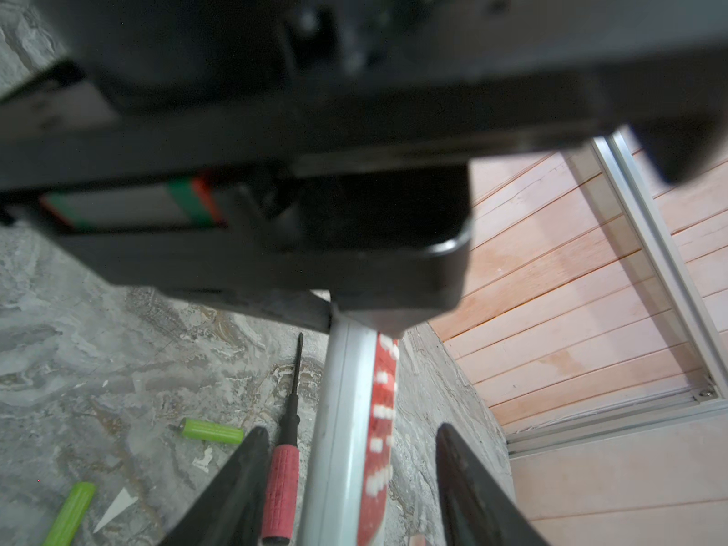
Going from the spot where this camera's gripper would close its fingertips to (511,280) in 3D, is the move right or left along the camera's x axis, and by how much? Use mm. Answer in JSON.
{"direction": "right", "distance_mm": 281}

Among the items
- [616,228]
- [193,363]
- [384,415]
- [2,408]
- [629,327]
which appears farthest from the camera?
[629,327]

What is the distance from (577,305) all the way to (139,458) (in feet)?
2.18

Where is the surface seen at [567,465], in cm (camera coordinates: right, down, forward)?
(40.1, 35.7, 62.9)

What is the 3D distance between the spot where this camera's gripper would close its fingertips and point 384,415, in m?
0.01

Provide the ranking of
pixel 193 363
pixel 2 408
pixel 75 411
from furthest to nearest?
pixel 193 363 → pixel 75 411 → pixel 2 408

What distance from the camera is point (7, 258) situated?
0.16m

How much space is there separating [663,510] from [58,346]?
31.16 inches

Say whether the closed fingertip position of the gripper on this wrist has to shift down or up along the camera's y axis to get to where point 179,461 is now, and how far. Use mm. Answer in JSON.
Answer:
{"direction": "down", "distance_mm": 62}

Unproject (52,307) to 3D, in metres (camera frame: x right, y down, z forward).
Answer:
(-0.182, 0.019, 0.171)

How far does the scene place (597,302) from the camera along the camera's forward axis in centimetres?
57.2

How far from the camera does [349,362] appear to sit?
9.0 centimetres

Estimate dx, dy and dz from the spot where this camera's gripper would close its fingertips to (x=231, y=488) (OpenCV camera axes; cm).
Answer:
(-2.5, -0.2, -2.6)

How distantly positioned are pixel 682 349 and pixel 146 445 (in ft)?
2.61

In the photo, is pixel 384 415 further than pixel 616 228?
No

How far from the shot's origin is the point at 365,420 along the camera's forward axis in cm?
8.6

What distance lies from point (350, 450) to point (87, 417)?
0.17 metres

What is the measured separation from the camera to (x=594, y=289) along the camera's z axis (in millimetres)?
564

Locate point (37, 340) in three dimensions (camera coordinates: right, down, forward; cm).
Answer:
(-17.9, 3.5, 15.9)

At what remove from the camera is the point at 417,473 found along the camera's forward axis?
0.38 m

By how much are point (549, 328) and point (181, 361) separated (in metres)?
0.63

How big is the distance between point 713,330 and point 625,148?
311mm

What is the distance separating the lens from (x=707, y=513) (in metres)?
0.48

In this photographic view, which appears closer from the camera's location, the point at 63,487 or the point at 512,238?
the point at 63,487

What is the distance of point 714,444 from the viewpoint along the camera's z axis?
533 mm

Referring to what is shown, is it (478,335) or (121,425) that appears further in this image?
(478,335)

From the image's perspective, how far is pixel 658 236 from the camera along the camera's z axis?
0.47m
